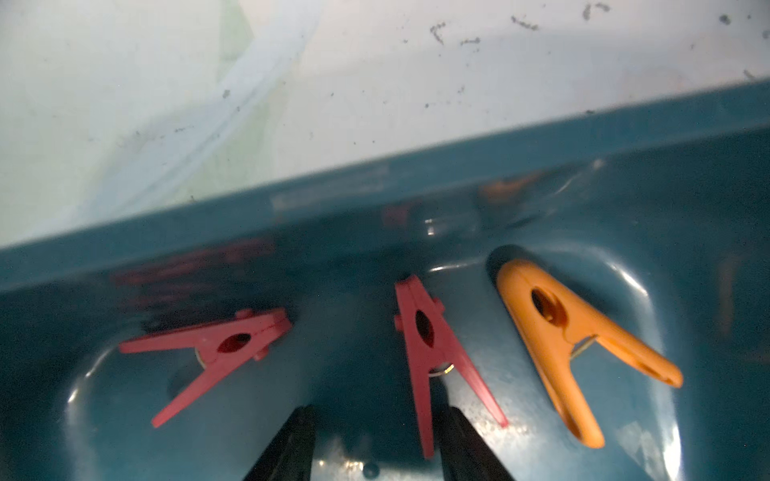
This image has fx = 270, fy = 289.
Query: Quick one: lateral offset from the jaws to the red clothespin at (434,348)? [cm] Round it.
Result: 2 to the right
Query: To get the red clothespin at (434,348) straight ahead of the gripper, up or down in its camera view?
Result: up
Query: How far back from the lens is the red clothespin at (434,348)? [cm] Round it.
Result: 9
